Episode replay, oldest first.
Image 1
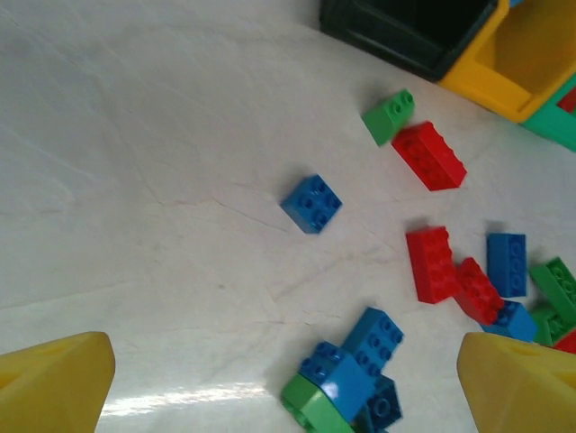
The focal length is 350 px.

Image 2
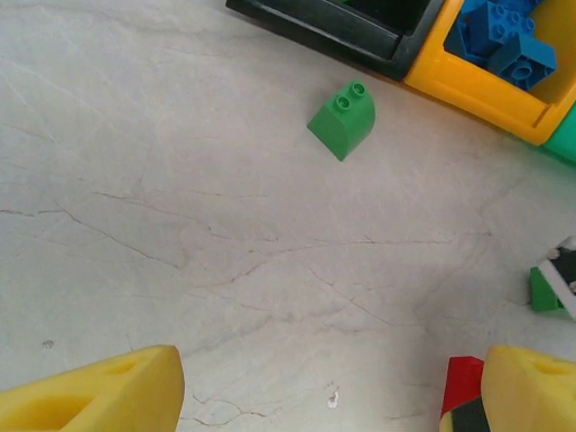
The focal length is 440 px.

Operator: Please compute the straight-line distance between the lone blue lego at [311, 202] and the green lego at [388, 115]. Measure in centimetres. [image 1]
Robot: 9.8 cm.
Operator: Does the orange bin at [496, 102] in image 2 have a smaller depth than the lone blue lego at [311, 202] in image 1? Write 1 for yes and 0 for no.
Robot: 0
